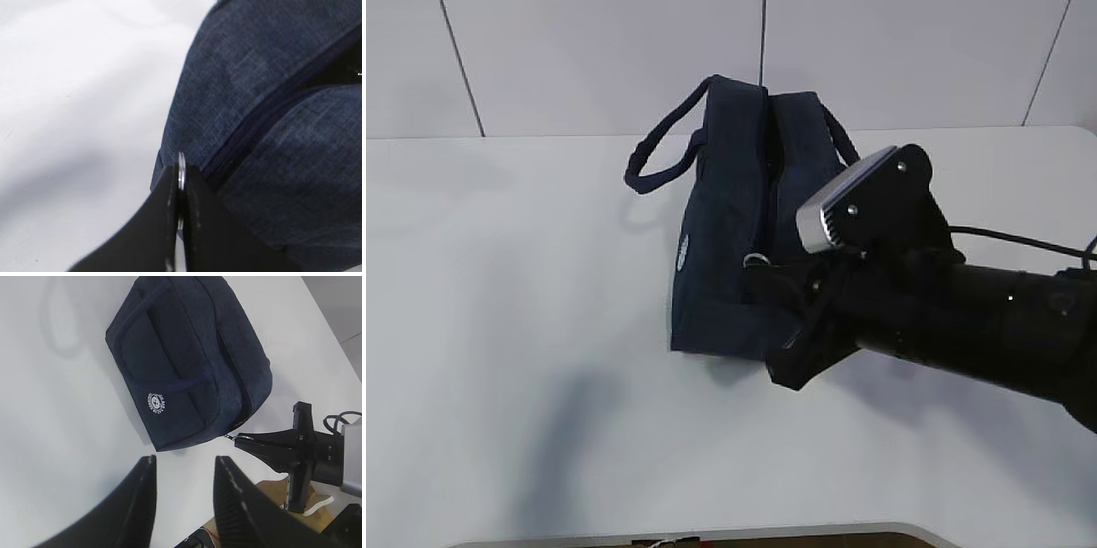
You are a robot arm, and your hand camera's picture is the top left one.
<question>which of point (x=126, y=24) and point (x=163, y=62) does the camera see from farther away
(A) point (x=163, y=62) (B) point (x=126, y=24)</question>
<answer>B</answer>
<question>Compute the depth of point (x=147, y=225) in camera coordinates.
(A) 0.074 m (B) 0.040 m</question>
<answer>A</answer>
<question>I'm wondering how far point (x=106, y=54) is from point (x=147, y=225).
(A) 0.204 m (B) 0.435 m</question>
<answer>B</answer>
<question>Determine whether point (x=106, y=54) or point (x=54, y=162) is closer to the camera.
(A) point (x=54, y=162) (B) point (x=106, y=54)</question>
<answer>A</answer>
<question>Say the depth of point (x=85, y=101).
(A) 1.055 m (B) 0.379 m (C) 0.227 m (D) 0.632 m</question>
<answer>B</answer>
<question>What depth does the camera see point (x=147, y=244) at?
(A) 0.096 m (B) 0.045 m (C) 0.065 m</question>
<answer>C</answer>
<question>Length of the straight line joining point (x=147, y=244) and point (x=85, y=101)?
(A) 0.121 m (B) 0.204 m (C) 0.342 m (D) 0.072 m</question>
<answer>C</answer>
